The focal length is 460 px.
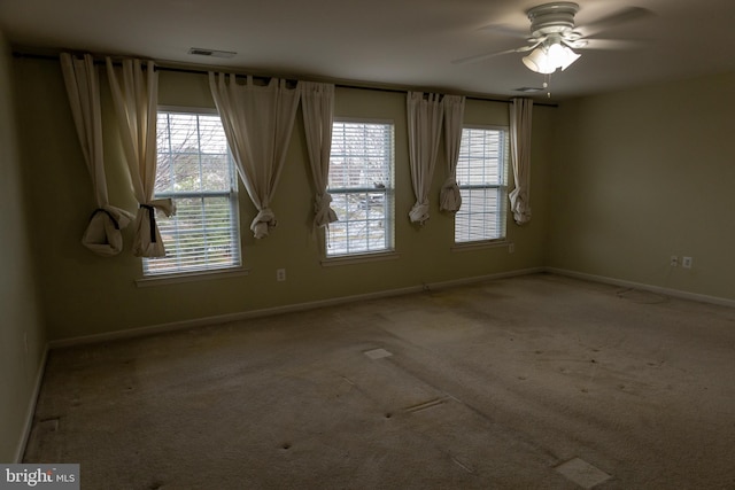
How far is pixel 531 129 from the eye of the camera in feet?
19.9

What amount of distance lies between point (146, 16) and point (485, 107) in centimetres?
409

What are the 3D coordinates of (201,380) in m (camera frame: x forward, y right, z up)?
(3.17, -1.14, -0.93)

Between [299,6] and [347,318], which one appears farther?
[347,318]

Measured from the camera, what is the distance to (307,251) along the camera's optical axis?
4793 mm

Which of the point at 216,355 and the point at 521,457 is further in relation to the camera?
the point at 216,355

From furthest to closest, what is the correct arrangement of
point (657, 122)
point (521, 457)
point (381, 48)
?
1. point (657, 122)
2. point (381, 48)
3. point (521, 457)

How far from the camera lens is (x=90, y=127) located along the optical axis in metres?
3.61

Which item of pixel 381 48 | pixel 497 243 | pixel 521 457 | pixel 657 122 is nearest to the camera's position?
pixel 521 457

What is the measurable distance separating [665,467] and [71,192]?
14.2 ft

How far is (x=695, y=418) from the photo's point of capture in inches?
102

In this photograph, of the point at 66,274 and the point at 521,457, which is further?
the point at 66,274

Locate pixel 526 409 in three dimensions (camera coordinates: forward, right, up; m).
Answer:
(2.73, 0.94, -0.97)

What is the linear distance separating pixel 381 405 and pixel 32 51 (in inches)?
142

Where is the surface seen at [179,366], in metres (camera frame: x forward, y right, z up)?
(3.41, -1.39, -0.90)

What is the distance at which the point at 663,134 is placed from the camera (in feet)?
16.9

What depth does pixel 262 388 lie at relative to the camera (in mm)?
3043

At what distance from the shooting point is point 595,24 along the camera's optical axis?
303 cm

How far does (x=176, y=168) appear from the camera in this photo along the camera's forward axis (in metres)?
4.06

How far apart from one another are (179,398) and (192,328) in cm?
139

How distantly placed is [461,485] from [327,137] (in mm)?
3435

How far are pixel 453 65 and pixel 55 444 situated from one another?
3.98 meters

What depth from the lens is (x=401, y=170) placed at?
5.25 m
